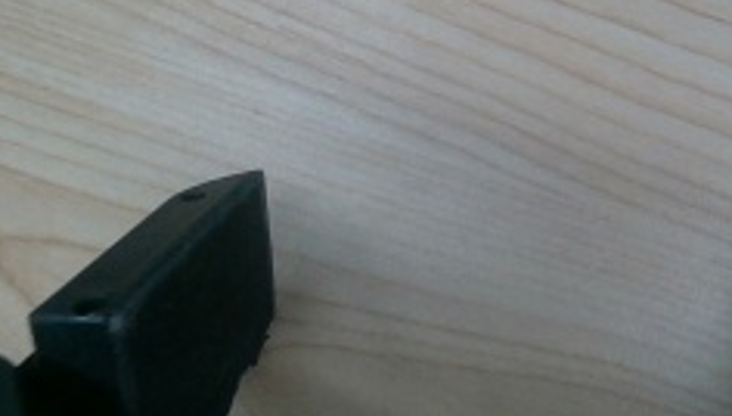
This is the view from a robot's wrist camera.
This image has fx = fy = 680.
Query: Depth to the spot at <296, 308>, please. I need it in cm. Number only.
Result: 10.5
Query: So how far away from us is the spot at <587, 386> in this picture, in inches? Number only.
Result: 3.7
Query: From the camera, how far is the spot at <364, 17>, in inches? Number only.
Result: 5.0
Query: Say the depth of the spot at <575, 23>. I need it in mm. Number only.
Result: 120
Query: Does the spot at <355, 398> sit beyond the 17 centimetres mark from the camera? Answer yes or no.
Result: no
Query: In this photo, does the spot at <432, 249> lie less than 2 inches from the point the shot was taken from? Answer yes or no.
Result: no
